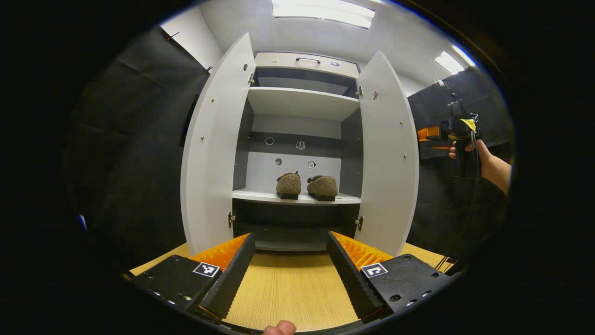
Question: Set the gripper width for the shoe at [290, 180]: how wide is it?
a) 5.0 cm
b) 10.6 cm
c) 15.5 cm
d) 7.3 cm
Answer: d) 7.3 cm

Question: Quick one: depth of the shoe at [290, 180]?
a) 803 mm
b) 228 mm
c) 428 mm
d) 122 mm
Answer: c) 428 mm

